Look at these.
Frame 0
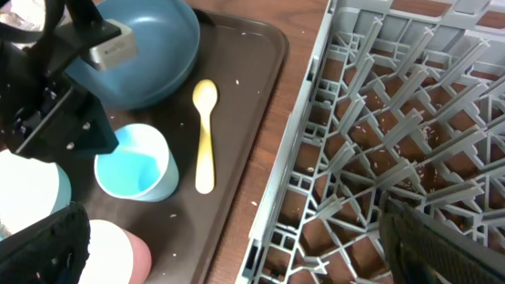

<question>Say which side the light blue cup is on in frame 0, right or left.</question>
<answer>Left</answer>
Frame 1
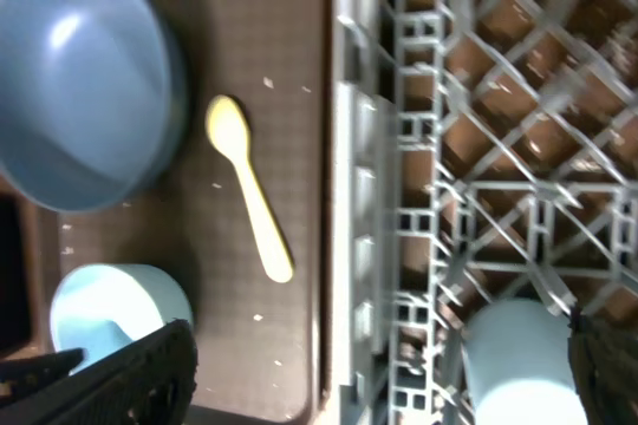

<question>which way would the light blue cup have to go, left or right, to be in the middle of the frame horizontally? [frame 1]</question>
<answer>Right</answer>
